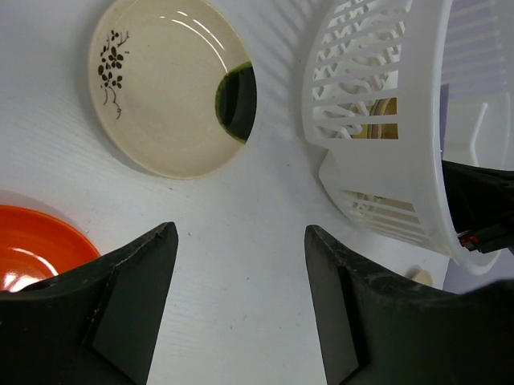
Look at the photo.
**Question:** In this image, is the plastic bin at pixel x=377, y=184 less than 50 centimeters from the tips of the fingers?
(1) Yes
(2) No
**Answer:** (1) Yes

